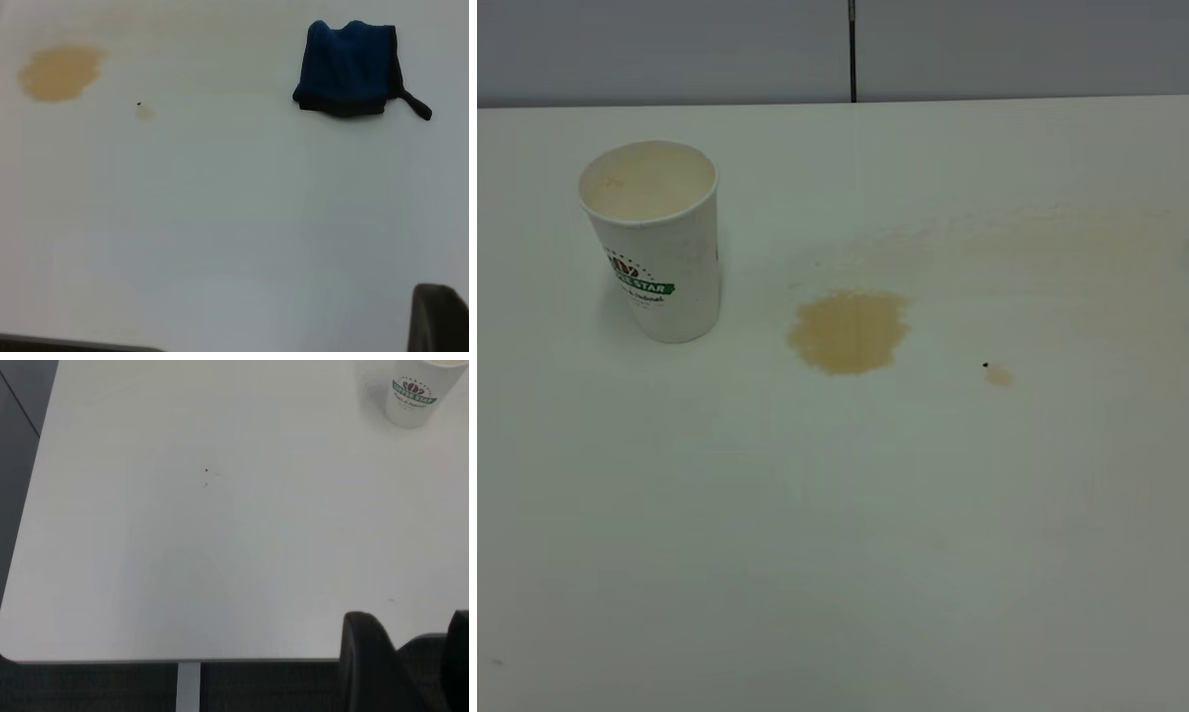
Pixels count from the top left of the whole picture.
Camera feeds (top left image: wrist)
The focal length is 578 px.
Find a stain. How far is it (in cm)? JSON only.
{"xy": [60, 73], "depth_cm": 62.5}
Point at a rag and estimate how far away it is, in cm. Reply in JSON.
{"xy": [348, 68], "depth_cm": 59.7}
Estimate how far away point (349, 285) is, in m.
0.484
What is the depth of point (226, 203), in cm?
53.1
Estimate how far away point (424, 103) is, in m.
0.590
